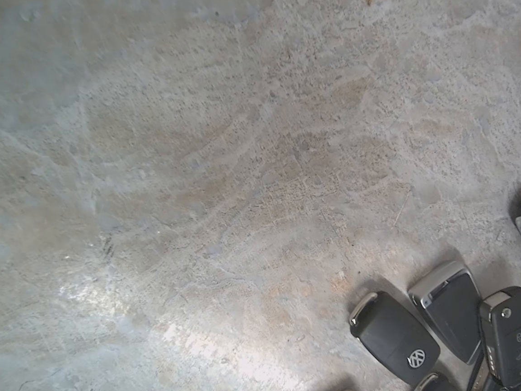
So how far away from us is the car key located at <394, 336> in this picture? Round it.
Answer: 7 in
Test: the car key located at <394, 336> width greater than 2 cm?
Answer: Yes
